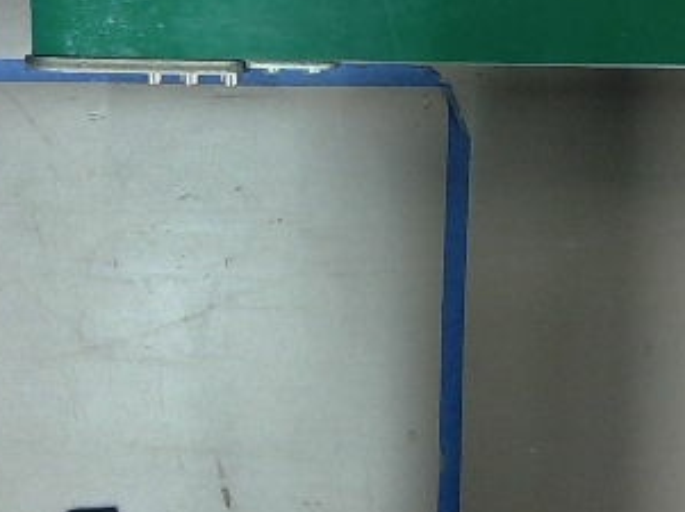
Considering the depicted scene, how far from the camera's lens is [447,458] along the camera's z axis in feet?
1.61

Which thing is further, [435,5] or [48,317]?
[48,317]

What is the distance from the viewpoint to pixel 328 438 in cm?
49.1

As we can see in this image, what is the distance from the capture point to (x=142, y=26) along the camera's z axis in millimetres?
379

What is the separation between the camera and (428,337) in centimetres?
47.8

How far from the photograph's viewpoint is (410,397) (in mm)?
485

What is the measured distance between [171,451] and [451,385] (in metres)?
0.13

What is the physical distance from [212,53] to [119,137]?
0.10 metres

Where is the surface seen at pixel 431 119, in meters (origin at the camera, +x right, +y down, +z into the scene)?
(0.038, -0.059, 0.454)

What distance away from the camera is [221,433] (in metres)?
0.49

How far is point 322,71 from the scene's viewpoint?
1.477ft

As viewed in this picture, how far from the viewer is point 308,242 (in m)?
0.47

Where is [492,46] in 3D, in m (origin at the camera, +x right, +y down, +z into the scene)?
(0.055, -0.076, 0.378)

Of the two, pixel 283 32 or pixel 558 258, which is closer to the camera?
pixel 283 32

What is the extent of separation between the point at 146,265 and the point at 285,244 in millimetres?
62

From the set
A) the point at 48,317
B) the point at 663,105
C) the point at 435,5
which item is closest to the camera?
the point at 435,5

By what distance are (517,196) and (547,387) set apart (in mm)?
89

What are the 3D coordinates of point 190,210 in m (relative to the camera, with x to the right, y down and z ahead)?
(-0.067, -0.020, 0.467)

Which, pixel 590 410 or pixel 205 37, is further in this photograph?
pixel 590 410

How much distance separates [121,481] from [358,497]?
109 mm

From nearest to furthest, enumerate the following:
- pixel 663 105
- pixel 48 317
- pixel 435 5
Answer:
pixel 435 5, pixel 663 105, pixel 48 317

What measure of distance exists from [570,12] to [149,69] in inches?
6.09

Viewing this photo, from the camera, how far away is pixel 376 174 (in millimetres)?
460
